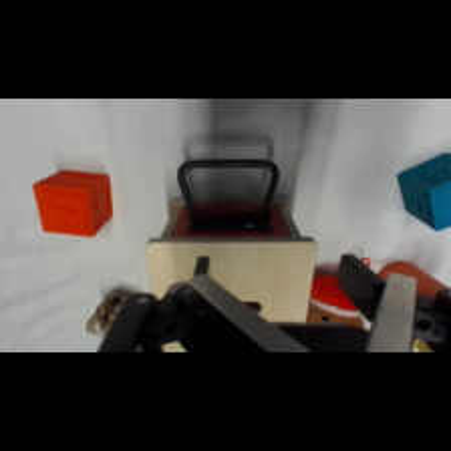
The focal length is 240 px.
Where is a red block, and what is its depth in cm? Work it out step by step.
Position in the image: (73, 202)
Endpoints: (72, 172), (72, 234)
Size in pixels = 234 − 172 = 62 px
Physical size ≈ 7.3 cm
Depth = focal length × physical size / size in pixels = 240 × 7.3 / 62 = 28.3 cm
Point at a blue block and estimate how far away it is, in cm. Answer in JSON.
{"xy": [431, 190], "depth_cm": 25.6}
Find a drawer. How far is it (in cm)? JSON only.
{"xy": [230, 216], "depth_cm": 25.9}
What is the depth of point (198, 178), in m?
0.301
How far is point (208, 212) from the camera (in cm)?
27.5
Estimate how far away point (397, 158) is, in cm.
29.2
